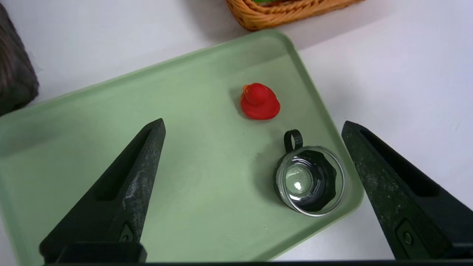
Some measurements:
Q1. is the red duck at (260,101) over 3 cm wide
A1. yes

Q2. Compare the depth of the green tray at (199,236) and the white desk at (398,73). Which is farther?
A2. the white desk

